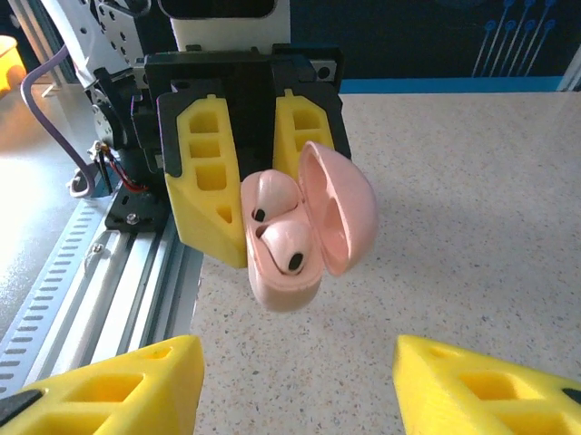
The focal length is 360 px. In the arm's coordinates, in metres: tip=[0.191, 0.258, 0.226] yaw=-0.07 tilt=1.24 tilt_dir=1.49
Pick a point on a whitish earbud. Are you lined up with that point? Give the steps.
Whitish earbud: pixel (277, 195)
Spot straight below the gripper: below the picture
Gap right in the picture ≈ -0.006 m
Gap up in the picture ≈ 0.044 m
Picture right, in the arm's axes = (cos(yaw), sin(yaw)) = (cos(-0.07), sin(-0.07)) = (0.998, -0.070)
Picture up, in the arm's axes = (-sin(yaw), cos(yaw)) = (0.070, 0.998)
Move = gap right × picture right + gap up × picture up = -0.006 × (0.998, -0.070) + 0.044 × (0.070, 0.998) = (-0.003, 0.044) m
Goal = tip + move = (0.191, 0.258) + (-0.003, 0.044) = (0.188, 0.302) m
Distance to move = √((-0.003)² + 0.044²) = 0.044 m
Lined up (within 0.02 m)? 0.044 ≥ 0.02, so no
